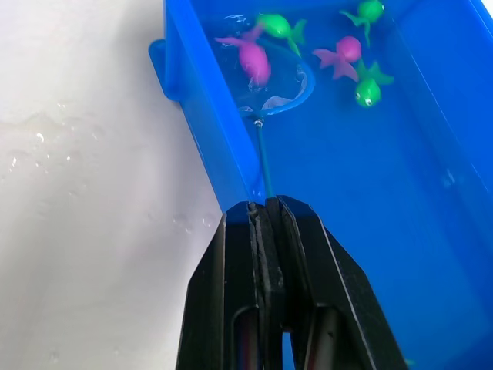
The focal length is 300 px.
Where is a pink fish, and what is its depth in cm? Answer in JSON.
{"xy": [348, 48], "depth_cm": 21.6}
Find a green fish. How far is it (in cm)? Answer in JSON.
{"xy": [276, 26], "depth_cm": 19.7}
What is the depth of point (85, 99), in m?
0.183
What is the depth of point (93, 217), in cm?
16.5
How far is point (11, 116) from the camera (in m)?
0.171
